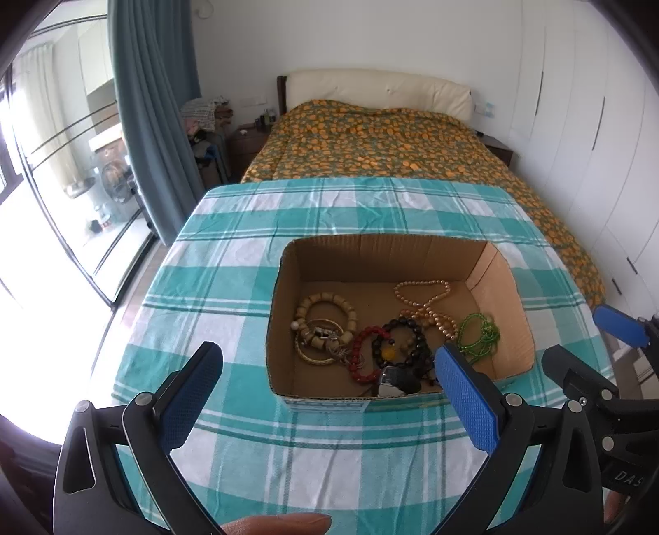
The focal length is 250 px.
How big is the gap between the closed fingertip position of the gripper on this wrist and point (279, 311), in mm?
165

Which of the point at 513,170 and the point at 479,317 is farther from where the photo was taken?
the point at 513,170

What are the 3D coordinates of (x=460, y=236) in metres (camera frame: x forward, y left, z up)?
(0.466, -0.272, 0.074)

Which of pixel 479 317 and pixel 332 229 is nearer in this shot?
pixel 479 317

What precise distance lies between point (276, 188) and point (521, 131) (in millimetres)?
2719

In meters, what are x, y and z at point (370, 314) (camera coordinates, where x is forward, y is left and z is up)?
(0.352, -0.060, -0.059)

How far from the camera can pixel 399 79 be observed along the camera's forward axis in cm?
162.8

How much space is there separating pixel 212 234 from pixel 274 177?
88.5 centimetres

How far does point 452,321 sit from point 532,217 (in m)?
1.163

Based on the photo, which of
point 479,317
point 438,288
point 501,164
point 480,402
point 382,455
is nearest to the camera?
point 480,402

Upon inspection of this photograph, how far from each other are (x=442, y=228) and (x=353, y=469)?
0.456 meters

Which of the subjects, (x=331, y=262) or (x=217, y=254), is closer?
(x=331, y=262)

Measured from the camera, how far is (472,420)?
0.069 metres

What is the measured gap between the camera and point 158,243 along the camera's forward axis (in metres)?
1.701

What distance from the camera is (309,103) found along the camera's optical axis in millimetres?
1715

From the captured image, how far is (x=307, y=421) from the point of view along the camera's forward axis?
25.9cm

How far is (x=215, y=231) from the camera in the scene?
0.505 meters

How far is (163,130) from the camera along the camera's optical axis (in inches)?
47.68

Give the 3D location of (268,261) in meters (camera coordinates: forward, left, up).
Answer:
(0.434, 0.102, 0.020)

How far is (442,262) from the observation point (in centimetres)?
35.2

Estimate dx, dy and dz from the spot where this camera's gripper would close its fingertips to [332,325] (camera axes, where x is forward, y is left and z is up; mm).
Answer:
(208, -7, -36)

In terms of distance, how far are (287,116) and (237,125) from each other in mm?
664

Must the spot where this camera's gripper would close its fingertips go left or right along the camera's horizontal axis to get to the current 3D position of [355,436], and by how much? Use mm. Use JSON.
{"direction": "right", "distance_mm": 32}

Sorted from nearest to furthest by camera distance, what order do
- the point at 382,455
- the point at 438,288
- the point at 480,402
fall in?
the point at 480,402 < the point at 382,455 < the point at 438,288

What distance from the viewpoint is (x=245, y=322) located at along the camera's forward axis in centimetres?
35.3

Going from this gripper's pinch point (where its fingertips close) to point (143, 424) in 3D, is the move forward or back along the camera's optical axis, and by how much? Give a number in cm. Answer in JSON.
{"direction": "back", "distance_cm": 8.1}

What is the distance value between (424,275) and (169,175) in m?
1.709
